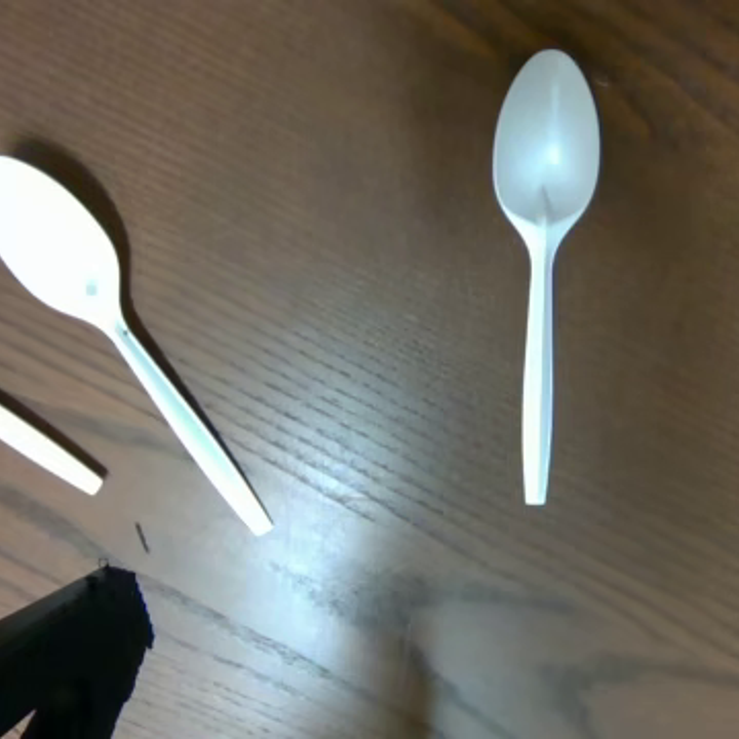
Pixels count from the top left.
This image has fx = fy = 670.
What's the along-axis gap between the gripper tips and the white plastic utensil @ <547, 140>?
17.5 cm.
hand lined up w/ the white plastic utensil @ <547, 140> to within 3 cm?
No.
